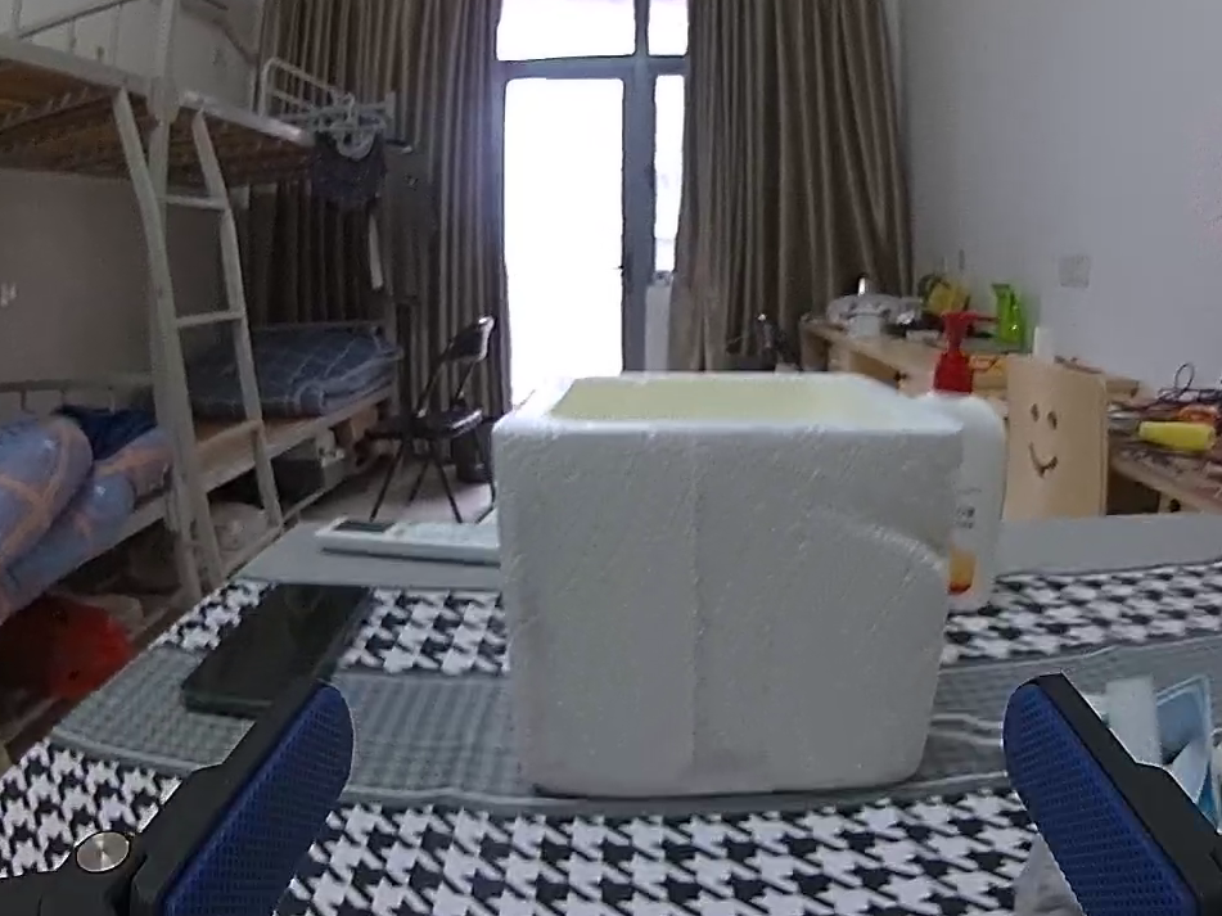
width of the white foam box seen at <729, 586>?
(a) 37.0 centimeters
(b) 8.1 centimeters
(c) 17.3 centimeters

(c)

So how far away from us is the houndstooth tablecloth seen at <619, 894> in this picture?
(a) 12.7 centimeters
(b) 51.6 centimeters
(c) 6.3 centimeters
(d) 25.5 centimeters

(d)

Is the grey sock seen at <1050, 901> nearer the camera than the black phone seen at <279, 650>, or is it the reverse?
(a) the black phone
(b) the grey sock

(b)

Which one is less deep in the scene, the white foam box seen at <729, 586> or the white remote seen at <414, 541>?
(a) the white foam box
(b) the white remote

(a)

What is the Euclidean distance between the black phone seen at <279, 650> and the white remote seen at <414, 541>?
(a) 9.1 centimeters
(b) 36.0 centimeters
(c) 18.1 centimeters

(c)

